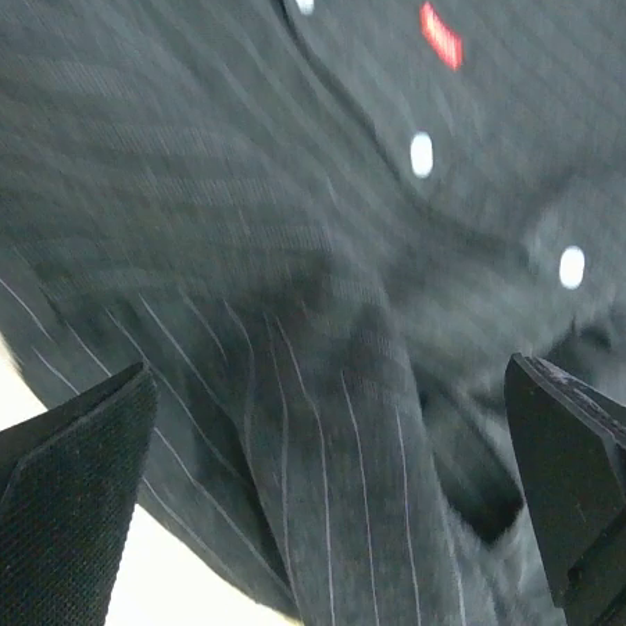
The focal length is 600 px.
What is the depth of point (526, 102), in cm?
27.8
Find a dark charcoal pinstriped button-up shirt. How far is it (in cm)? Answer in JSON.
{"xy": [313, 181], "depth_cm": 22.9}
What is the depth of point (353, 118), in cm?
23.6
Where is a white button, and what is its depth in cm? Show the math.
Location: (424, 146)
Edge pixels: (419, 132), (424, 176)
Size in pixels = √((424 − 419)² + (176 − 132)²) = 44 px
Actual size ≈ 1.9 cm
Distance from the camera = focal length × actual size / size in pixels = 600 × 1.9 / 44 = 25.9 cm
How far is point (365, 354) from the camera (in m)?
0.21
